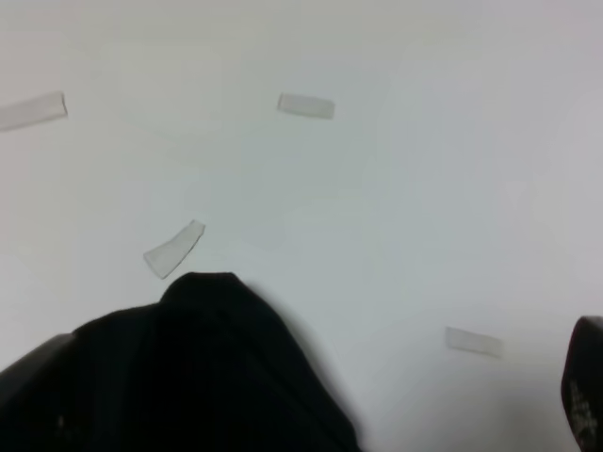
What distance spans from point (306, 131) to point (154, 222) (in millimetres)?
90

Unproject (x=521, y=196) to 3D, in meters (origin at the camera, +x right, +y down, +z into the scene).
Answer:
(0.118, -0.014, 0.308)

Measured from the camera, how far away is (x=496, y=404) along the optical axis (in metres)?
0.260

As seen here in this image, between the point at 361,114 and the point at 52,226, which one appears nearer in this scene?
the point at 52,226

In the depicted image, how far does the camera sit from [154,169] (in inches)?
10.15

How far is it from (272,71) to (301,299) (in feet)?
0.402

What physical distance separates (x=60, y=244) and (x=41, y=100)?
0.069 metres

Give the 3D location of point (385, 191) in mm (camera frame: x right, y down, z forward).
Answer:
(43, -16, 287)

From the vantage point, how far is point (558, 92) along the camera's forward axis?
346mm

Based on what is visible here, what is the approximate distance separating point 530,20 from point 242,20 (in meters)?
0.188

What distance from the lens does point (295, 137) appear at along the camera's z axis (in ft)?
0.936

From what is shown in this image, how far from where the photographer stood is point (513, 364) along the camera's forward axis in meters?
0.271

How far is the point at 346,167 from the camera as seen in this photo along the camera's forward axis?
28.6 cm

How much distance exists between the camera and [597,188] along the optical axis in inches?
12.74

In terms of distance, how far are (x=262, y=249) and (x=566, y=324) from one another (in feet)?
0.512

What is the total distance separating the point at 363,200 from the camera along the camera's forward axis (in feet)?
0.924

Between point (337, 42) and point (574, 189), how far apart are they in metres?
0.154

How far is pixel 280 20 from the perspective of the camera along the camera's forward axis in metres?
0.313

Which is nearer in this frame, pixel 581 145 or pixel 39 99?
pixel 39 99

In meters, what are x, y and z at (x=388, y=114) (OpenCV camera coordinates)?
(0.047, -0.058, 0.307)

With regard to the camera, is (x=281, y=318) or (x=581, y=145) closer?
(x=281, y=318)
